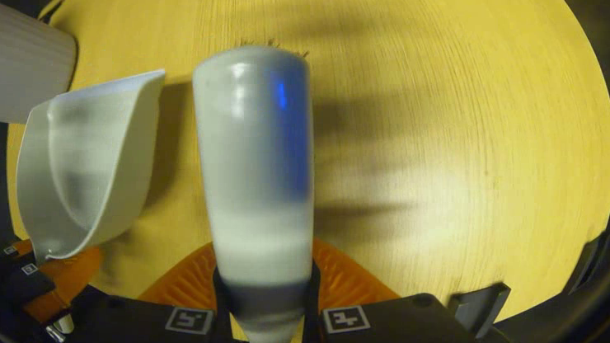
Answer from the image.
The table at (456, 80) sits 0.19 meters from the camera.
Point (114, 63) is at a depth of 0.26 meters.
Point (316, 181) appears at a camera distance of 0.22 meters.
